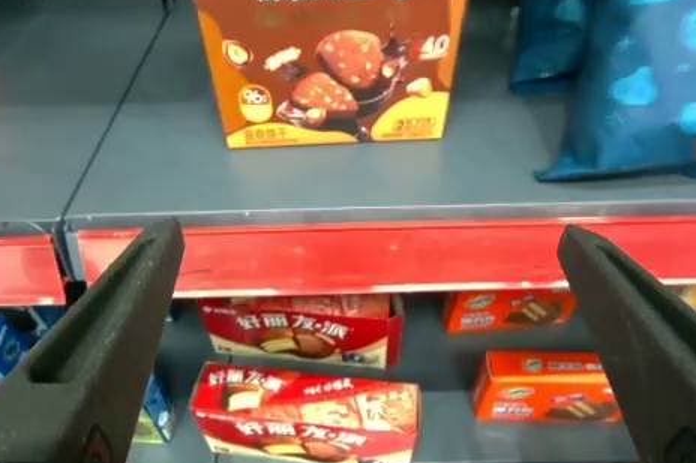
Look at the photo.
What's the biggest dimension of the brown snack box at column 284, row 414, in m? 0.232 meters
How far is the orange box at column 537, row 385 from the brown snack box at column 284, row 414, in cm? 27.5 centimeters
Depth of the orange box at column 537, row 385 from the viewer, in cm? 53.5 centimeters
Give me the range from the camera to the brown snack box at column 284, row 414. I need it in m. 0.496 meters
